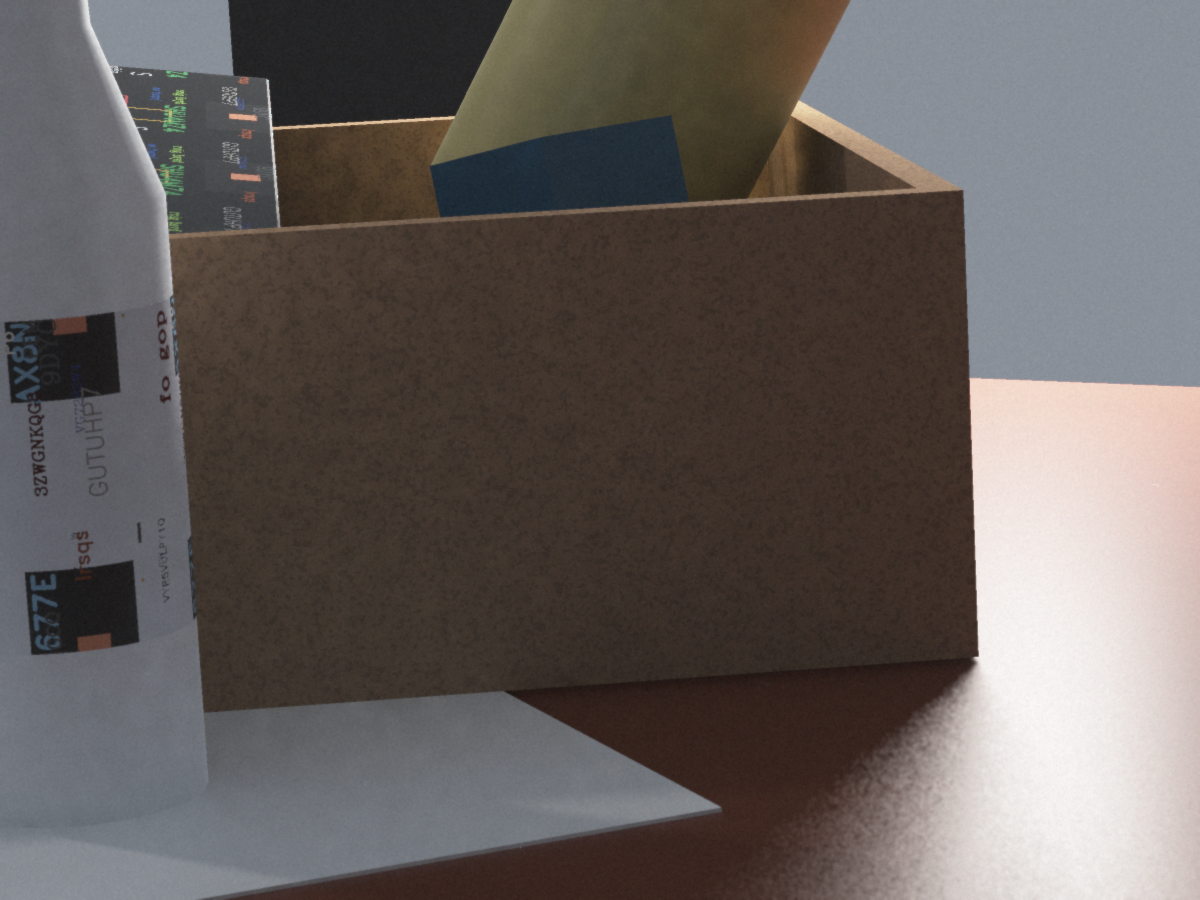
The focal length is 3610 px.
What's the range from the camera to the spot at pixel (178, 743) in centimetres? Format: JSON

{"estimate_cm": 82.3}

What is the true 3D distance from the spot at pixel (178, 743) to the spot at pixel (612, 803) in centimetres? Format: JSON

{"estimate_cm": 10.1}

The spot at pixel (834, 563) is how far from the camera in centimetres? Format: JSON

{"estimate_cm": 91.6}

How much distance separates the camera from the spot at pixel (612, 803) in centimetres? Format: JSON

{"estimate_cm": 80.7}

